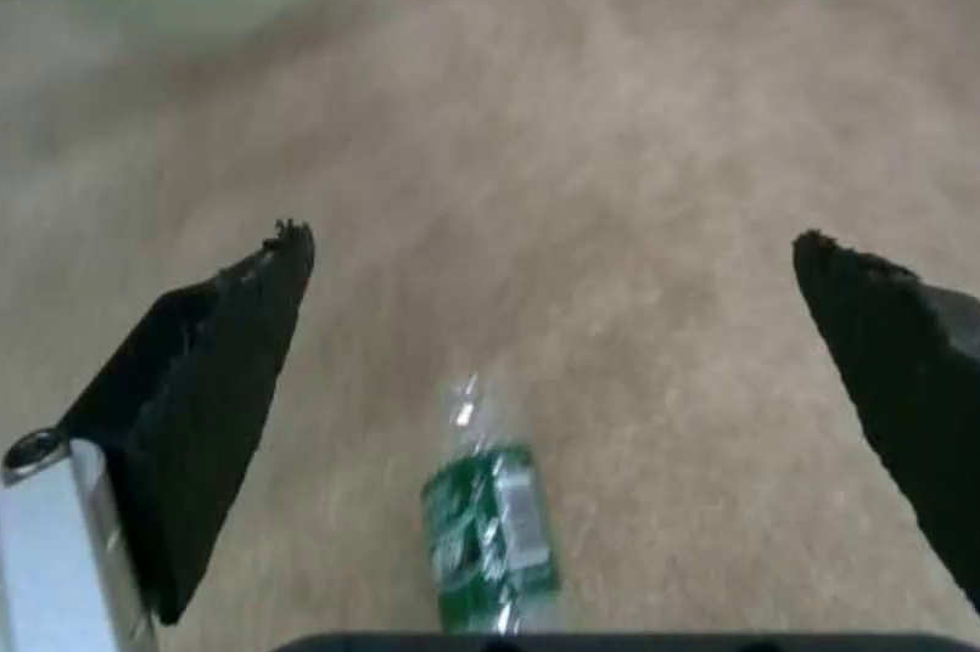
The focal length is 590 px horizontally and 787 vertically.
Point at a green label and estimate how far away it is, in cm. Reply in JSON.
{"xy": [493, 560], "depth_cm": 25.6}
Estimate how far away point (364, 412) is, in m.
0.329
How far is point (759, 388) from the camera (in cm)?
37.6
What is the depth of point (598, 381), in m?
0.361
